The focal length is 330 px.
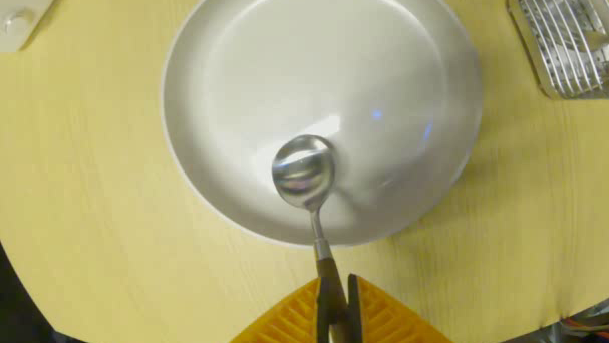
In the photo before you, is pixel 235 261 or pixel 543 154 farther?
pixel 235 261

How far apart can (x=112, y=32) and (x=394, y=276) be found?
0.329 metres

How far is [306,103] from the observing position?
210mm

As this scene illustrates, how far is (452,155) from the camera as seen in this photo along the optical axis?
18.5cm

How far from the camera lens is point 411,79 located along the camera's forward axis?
195mm

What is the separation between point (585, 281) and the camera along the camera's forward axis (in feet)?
0.642

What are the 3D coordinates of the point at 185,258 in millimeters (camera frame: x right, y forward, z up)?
(-99, 250, -82)

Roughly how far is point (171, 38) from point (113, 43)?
65mm

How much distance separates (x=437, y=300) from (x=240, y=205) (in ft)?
0.551

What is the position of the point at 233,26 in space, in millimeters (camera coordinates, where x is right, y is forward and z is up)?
(-52, 205, 114)

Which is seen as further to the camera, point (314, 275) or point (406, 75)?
point (314, 275)

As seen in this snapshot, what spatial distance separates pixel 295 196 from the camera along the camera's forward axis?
20.8 centimetres

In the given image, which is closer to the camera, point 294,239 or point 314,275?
point 294,239

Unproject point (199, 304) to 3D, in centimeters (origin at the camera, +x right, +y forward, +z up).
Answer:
(-9.4, 25.5, -13.2)

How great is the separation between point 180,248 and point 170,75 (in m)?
0.152

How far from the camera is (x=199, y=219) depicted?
242mm

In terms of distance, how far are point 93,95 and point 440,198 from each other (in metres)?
0.293

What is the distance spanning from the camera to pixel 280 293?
0.787 ft

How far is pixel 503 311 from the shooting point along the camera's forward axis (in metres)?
0.211

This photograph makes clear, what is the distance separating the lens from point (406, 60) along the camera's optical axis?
0.633 ft

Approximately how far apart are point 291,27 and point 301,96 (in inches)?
2.19
